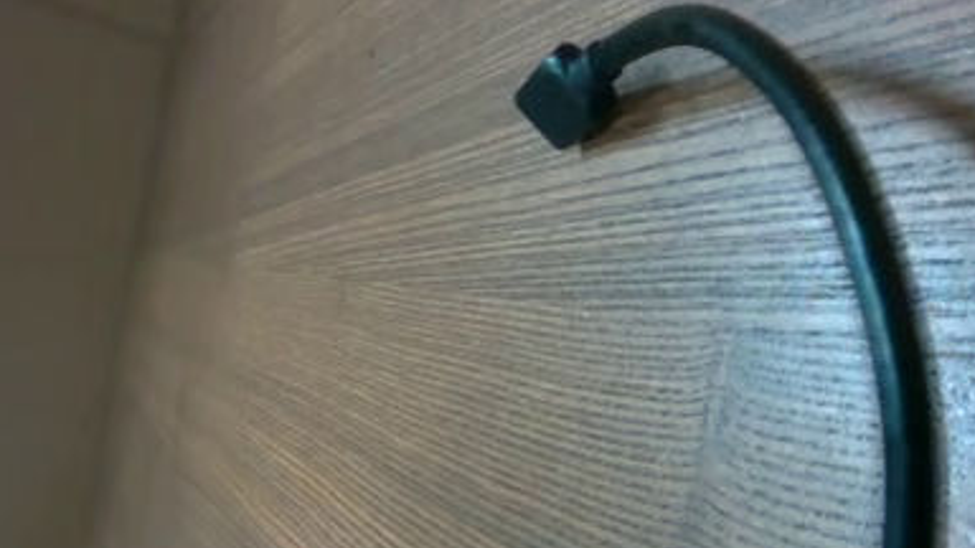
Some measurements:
Along the camera's viewing axis, the small plug near x=564, y=97 is 16.0 centimetres out.
Width-wise, the small plug near x=564, y=97 comes in at 1.7 centimetres.
